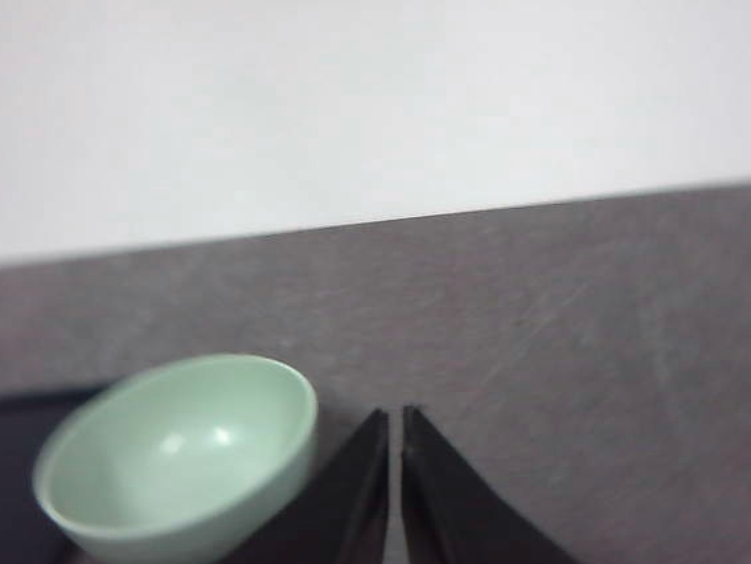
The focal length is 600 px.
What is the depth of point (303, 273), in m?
0.61
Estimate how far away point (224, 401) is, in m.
0.38
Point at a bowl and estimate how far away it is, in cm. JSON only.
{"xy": [180, 458], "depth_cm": 37.3}
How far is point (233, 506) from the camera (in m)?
0.25
